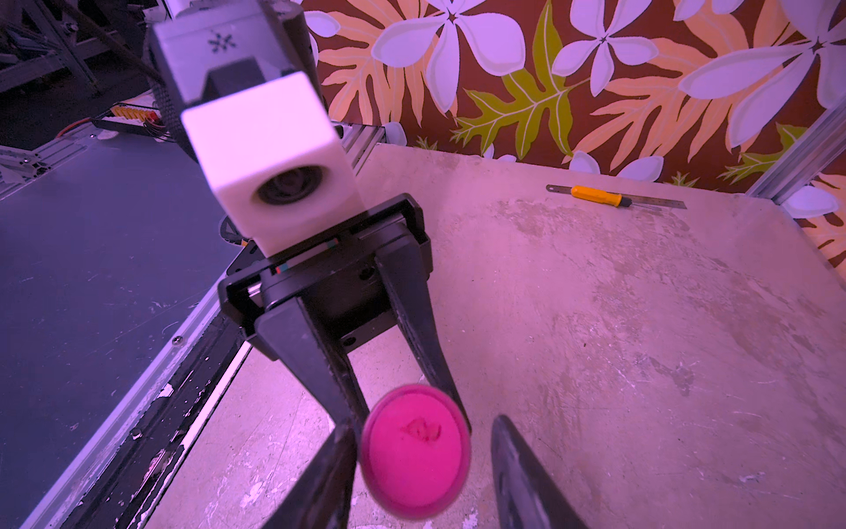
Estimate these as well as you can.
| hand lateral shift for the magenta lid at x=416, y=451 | 2 millimetres left |
